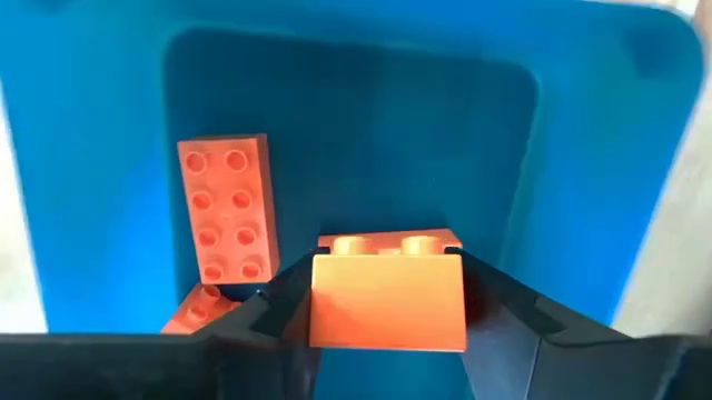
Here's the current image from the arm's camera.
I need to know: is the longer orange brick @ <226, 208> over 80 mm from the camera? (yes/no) Yes.
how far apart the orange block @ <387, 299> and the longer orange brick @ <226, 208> Roughly 91 mm.
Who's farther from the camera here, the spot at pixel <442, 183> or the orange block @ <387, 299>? The spot at pixel <442, 183>.
